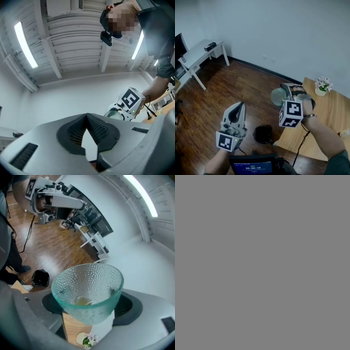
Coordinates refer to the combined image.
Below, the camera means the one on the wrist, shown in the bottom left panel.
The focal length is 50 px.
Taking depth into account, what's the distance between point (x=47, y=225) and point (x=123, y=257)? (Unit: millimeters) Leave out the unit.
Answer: 2863
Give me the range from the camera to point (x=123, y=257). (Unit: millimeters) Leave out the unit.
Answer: 1611
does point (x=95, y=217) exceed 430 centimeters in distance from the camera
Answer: no
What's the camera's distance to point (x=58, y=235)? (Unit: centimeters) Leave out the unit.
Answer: 149.0
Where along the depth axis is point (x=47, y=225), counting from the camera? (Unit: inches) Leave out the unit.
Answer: 50.1
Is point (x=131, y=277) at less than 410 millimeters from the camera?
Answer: no
